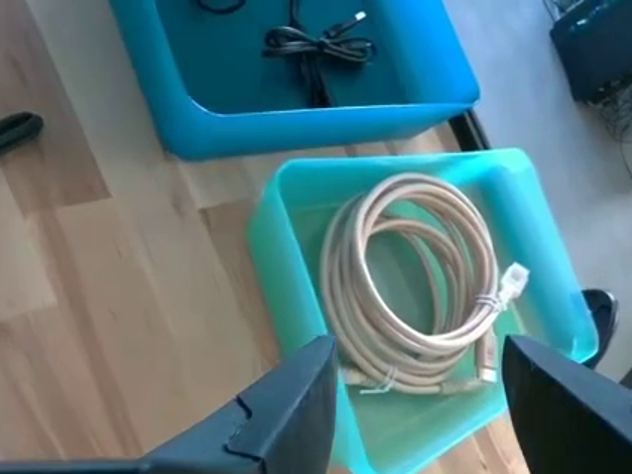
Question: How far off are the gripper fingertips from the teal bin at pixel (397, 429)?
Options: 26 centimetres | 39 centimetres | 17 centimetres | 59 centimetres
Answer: 26 centimetres

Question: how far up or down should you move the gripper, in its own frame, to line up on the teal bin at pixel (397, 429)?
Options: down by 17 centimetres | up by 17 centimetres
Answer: down by 17 centimetres

